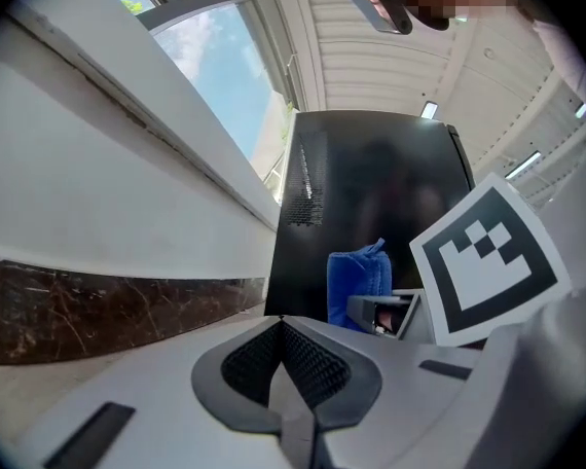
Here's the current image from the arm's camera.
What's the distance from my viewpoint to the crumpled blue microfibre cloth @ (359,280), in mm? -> The camera is 180 mm from the crumpled blue microfibre cloth @ (359,280).
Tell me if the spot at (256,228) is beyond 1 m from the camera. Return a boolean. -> false
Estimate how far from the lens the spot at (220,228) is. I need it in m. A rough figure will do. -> It's roughly 0.32 m from the lens.
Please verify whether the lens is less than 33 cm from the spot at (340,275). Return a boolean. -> true
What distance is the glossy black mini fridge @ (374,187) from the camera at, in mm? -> It's 232 mm away.
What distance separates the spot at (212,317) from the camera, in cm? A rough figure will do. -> 29 cm.
